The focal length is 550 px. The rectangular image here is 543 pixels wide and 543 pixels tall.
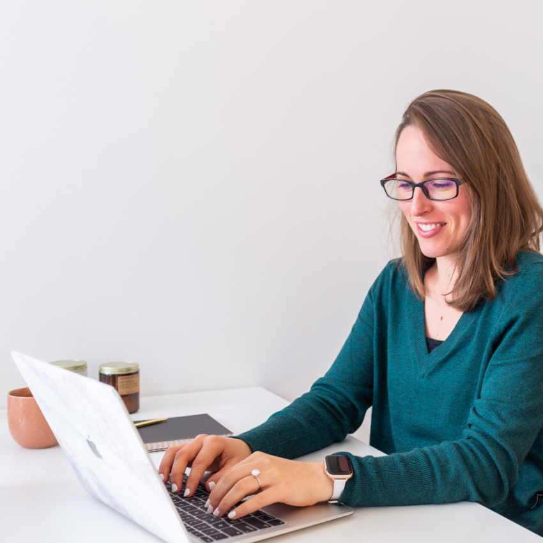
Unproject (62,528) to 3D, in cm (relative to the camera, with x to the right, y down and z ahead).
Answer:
(-27, 33, 71)

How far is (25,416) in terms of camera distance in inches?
39.6

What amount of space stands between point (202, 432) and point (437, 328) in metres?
0.51

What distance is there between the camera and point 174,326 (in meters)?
1.42

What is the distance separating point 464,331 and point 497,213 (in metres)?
0.23

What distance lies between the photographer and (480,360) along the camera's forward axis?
985 millimetres

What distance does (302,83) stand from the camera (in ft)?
4.90

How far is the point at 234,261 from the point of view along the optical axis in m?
1.46

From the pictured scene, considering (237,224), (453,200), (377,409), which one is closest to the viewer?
(453,200)

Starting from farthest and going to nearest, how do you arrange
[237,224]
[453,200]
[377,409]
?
[237,224]
[377,409]
[453,200]

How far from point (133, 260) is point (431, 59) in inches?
41.9

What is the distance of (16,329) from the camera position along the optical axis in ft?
4.17

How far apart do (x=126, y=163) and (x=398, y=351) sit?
769 mm

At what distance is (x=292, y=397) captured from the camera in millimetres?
1580

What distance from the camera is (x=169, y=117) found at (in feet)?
4.44

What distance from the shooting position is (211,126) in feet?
4.58

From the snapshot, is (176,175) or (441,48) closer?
(176,175)

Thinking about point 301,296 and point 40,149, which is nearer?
point 40,149

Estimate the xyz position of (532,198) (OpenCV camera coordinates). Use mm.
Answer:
(503, -141, 1060)

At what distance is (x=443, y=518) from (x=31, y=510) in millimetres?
569

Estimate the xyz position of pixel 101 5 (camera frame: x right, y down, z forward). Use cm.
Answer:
(-39, -62, 127)

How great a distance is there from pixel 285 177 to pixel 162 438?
769mm

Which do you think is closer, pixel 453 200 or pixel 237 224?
pixel 453 200
